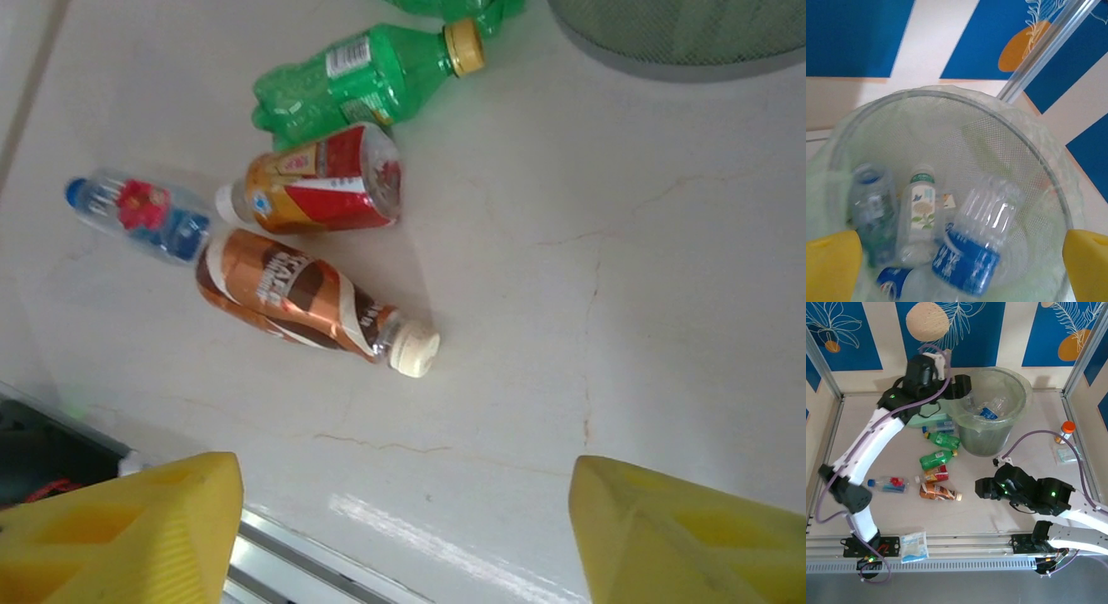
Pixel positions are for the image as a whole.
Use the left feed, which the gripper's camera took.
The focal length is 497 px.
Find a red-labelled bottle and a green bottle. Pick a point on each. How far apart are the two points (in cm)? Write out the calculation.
Red-labelled bottle: at (325, 176), depth ≈ 30.0 cm
Green bottle: at (359, 70), depth ≈ 30.5 cm
Difference in the image plane ≈ 7.1 cm
Depth difference = 30.5 − 30.0 = 0.5 cm
Straight-line distance = √(difference in the image plane² + depth difference²) = √(7.1² + 0.5²) = 7.1 cm
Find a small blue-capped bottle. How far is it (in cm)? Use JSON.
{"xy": [132, 208], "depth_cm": 38.3}
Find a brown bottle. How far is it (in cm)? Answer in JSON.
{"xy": [295, 294], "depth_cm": 29.8}
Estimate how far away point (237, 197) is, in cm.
35.0
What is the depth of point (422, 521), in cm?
29.0
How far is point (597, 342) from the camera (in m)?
0.270
